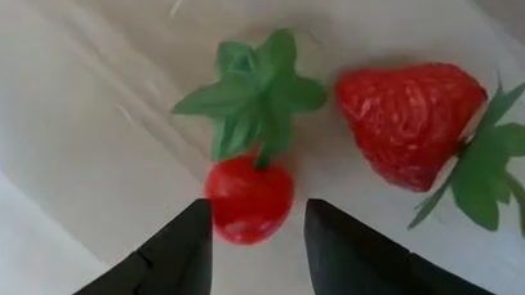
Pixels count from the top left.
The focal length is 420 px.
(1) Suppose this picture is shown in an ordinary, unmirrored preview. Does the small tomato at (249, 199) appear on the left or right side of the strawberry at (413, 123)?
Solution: left
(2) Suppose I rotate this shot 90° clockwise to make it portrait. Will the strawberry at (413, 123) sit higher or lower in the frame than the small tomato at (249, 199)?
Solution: lower
